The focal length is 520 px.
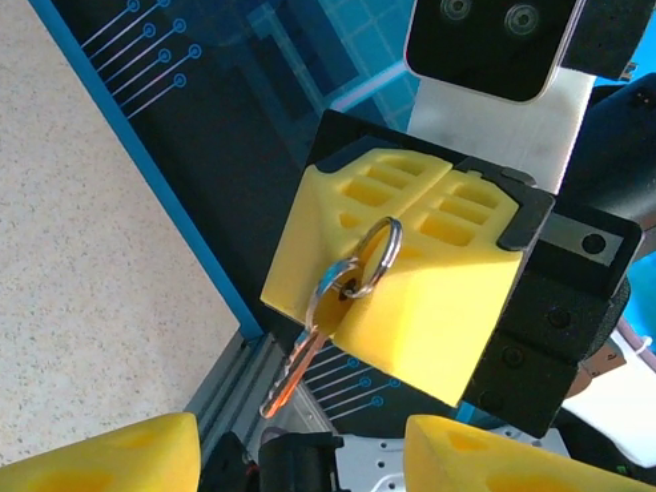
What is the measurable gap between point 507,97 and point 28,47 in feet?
1.970

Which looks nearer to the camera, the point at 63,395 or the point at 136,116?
the point at 63,395

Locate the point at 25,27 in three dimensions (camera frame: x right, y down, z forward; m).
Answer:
(-0.351, -0.255, 0.577)

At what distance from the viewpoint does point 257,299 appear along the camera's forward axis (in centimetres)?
75.7

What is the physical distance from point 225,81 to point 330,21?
6.03 inches

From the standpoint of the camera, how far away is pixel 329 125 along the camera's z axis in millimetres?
168

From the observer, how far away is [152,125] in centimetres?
70.2

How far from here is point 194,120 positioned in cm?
69.0

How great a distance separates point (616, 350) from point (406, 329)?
10.61 inches

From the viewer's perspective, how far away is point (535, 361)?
152 mm

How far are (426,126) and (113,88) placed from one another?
2.107ft

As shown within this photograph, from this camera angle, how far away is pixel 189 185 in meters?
0.720

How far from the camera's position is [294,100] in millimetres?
662

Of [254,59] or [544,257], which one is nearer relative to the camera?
[544,257]

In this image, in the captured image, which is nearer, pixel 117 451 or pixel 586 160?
pixel 117 451

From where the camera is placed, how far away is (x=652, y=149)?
20.0cm

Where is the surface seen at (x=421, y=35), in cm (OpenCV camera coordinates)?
(2.7, -6.1, 15.2)
